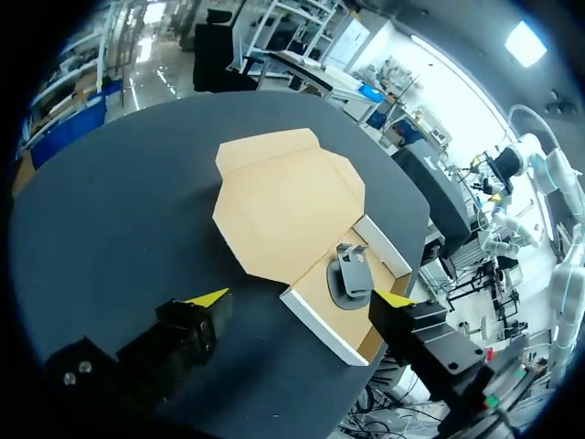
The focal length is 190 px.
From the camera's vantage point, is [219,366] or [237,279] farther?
[237,279]

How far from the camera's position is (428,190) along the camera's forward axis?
3.245ft

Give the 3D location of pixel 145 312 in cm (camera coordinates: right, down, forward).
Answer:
(-17.1, 9.5, 14.4)

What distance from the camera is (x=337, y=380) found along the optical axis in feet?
0.64

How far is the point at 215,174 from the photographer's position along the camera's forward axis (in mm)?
280

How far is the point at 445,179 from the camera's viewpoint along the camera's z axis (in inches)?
44.94

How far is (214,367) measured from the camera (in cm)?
15.0

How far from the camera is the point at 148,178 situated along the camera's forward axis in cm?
21.9

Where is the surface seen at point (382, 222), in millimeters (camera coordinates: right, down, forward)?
(184, -8, 411)

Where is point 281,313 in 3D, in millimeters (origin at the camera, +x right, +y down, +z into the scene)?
(-24, 107, 219)

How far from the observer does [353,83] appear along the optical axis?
4.419 ft

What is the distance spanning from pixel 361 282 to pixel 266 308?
0.15 metres

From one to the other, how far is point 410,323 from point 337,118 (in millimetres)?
739

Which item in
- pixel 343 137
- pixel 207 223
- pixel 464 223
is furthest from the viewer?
pixel 464 223

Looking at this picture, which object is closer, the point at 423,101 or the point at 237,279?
the point at 237,279

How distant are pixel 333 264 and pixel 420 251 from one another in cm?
30.1

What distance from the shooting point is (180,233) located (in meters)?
0.21

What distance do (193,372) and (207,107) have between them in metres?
0.51

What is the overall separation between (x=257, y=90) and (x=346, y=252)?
67.59 inches

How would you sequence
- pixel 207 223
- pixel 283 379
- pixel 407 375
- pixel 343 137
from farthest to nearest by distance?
1. pixel 407 375
2. pixel 343 137
3. pixel 207 223
4. pixel 283 379

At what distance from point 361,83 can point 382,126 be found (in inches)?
98.29

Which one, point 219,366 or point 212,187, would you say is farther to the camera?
point 212,187

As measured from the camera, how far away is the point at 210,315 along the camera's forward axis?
0.245 feet
